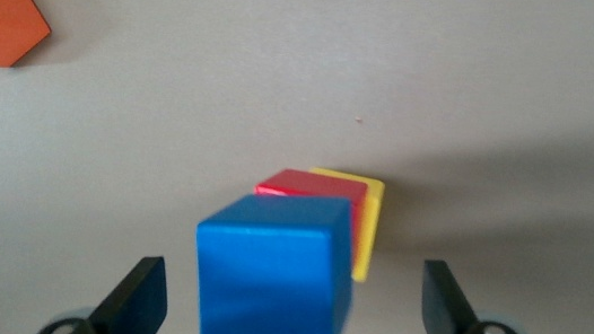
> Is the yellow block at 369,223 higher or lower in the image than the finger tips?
higher
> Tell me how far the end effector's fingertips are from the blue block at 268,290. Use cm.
2.9
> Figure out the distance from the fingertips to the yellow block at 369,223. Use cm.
9.5
